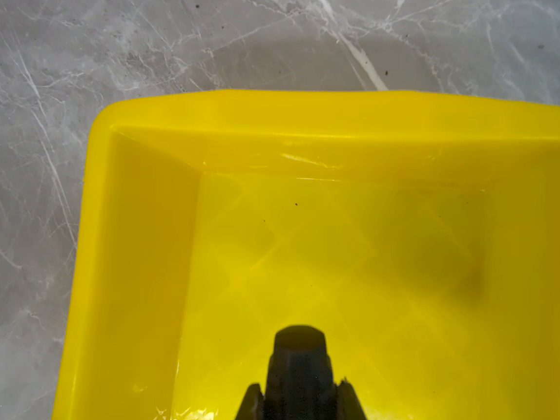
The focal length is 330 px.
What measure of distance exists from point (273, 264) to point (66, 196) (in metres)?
0.156

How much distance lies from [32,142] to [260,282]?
7.74 inches

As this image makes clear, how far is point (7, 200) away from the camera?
25.1 centimetres

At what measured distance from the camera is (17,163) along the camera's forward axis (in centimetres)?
25.1

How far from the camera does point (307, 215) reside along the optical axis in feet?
0.595

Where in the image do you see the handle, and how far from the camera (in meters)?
(300, 355), 0.081 meters

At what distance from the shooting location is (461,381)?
0.495 feet

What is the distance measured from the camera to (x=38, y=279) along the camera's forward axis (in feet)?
0.774

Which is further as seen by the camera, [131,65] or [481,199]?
[131,65]

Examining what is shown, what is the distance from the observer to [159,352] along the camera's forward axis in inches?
6.95

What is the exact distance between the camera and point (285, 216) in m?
0.185

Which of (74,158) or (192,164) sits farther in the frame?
(74,158)

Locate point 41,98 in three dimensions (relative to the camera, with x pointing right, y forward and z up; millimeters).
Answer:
(-171, 251, 75)

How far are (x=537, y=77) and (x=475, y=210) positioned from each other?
0.236 feet

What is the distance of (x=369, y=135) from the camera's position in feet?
0.344

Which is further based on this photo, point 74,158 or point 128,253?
point 74,158

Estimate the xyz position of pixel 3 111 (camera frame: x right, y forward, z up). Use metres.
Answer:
(-0.205, 0.261, 0.068)

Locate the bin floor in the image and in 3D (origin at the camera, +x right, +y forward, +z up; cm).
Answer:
[350,111], at (2.4, 10.7, 3.0)

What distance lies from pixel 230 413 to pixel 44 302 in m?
0.148
